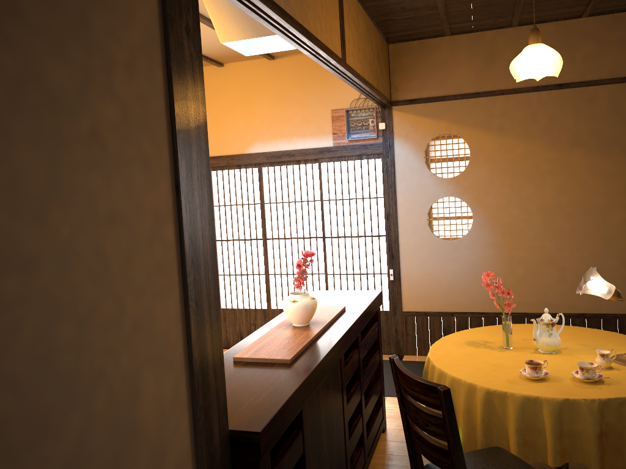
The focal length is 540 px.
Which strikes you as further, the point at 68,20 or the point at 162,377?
the point at 162,377

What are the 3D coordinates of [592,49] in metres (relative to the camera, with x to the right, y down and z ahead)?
(2.42, -1.46, 4.68)

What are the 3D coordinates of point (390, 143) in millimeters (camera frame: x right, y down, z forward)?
(754, -726, 5240)

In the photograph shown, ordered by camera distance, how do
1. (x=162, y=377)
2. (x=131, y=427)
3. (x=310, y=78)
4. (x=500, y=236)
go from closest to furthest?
(x=131, y=427)
(x=162, y=377)
(x=500, y=236)
(x=310, y=78)

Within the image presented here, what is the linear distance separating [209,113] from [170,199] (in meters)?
4.52

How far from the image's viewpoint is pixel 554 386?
2.58 metres

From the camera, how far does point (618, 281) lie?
4.75 metres

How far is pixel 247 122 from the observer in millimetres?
5671

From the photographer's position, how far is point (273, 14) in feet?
7.40

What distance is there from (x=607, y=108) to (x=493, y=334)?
8.15 feet

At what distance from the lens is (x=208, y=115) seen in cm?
579

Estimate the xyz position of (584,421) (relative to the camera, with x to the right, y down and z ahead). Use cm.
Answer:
(121, 90, 242)

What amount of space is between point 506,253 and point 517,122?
3.92 feet

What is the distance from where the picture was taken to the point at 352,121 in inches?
210

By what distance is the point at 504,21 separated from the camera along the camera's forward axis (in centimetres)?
470

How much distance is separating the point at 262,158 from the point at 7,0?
15.3ft

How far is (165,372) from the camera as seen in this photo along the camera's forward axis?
140 centimetres

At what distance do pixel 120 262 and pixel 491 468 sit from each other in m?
1.84

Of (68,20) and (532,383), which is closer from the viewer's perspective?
(68,20)

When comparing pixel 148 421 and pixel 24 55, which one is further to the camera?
pixel 148 421

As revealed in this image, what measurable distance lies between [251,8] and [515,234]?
11.9ft

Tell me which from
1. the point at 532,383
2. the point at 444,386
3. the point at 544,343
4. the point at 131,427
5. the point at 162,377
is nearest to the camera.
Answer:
the point at 131,427

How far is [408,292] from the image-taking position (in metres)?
5.30
